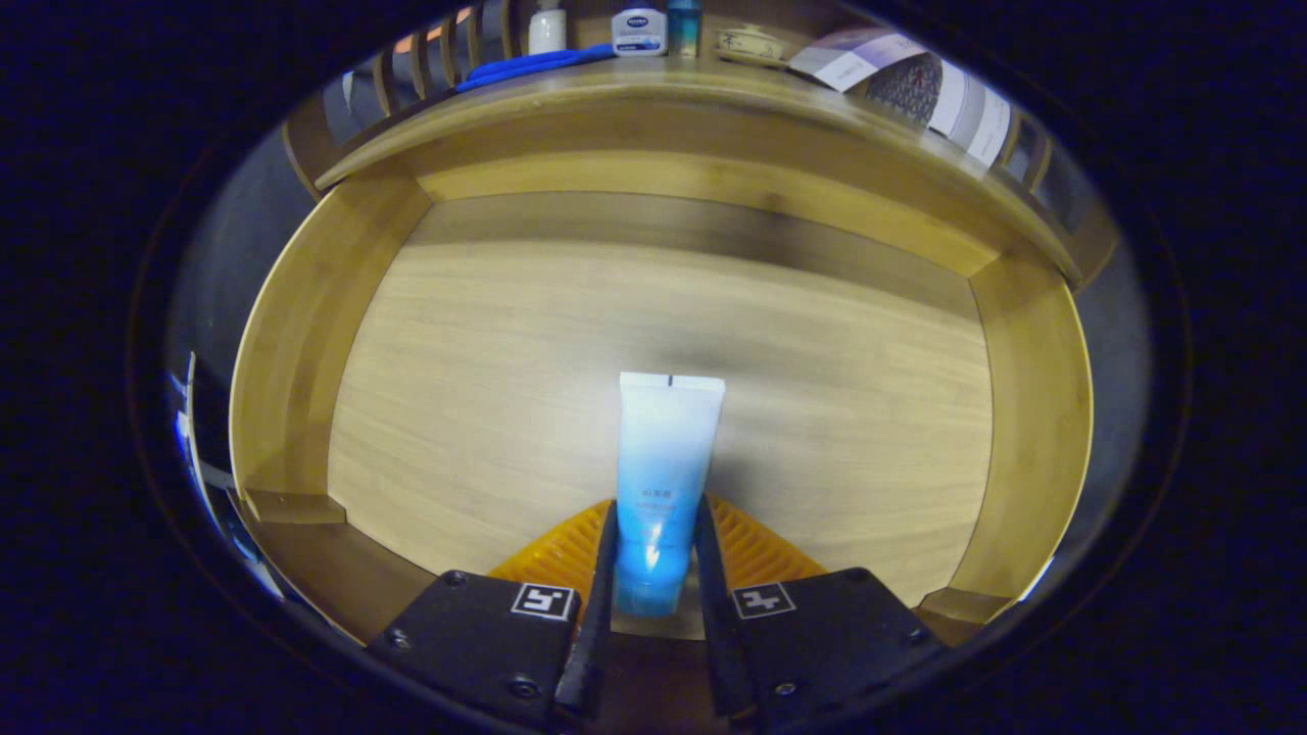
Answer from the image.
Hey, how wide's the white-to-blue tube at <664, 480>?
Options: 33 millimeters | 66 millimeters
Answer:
33 millimeters
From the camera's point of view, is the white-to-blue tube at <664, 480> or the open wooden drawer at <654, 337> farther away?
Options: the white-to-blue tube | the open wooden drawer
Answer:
the open wooden drawer
